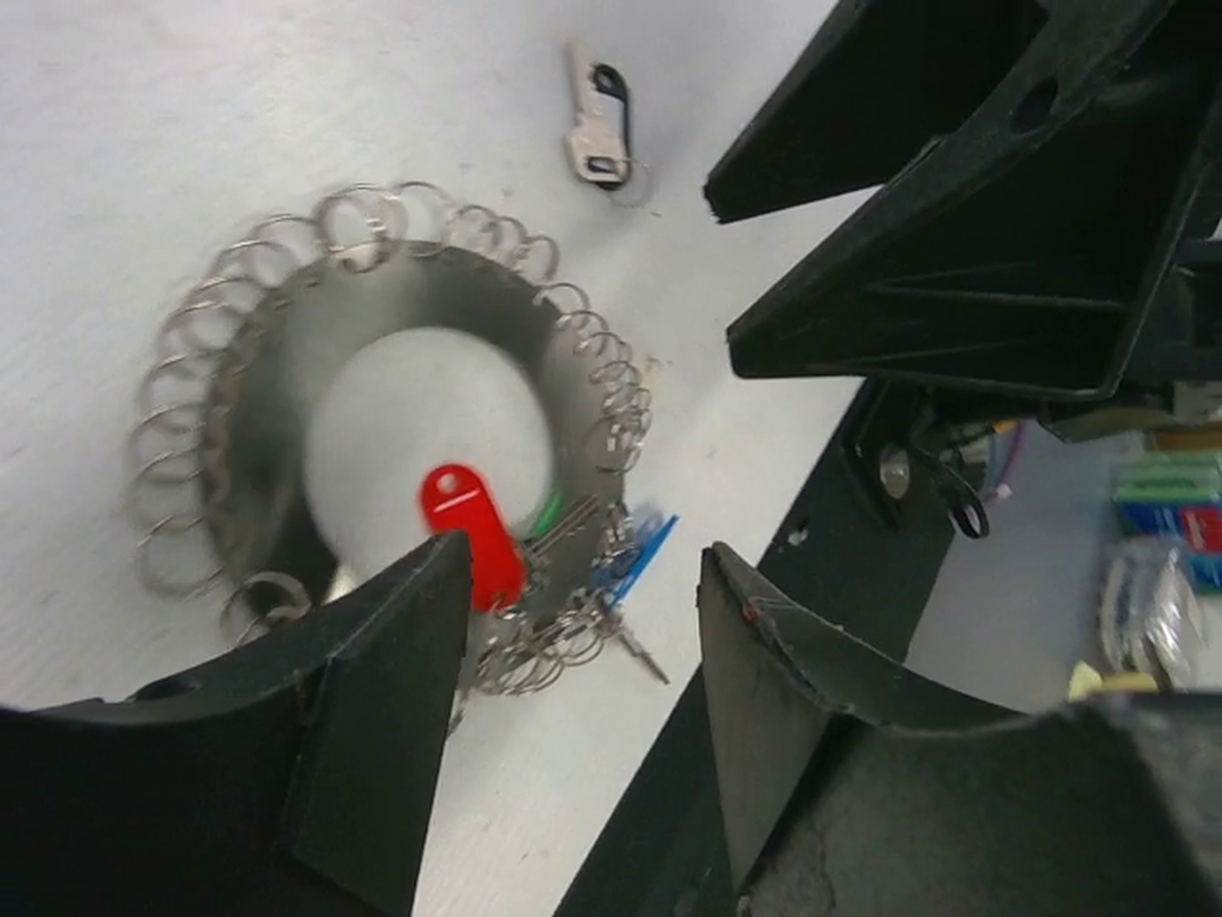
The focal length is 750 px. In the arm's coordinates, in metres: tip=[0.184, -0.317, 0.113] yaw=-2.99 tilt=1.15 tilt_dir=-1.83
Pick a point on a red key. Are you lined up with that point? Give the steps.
Red key: at (455, 501)
Where the gripper would land, going straight down: (375, 549)
Error right in the picture ≈ 0.023 m
Error up in the picture ≈ 0.015 m
Picture right, in the arm's axes = (cos(yaw), sin(yaw)) = (cos(-2.99), sin(-2.99)) = (-0.989, -0.151)
Picture up, in the arm's axes = (-sin(yaw), cos(yaw)) = (0.151, -0.989)
Move = error right × picture right + error up × picture up = 0.023 × (-0.989, -0.151) + 0.015 × (0.151, -0.989) = (-0.020, -0.018) m
Target = tip + move = (0.184, -0.317) + (-0.020, -0.018) = (0.164, -0.335) m
Distance to move = √((-0.020)² + (-0.018)²) = 0.027 m
Lined up (within 0.02 m)? 0.027 ≥ 0.02, so no
